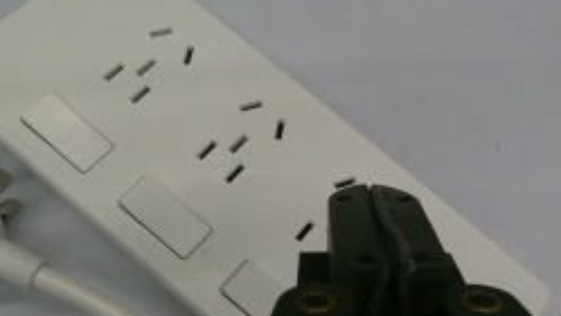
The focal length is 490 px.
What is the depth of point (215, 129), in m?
0.171
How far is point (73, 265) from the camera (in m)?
0.173
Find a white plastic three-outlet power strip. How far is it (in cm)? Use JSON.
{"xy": [190, 150], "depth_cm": 16.8}
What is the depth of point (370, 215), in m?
0.105
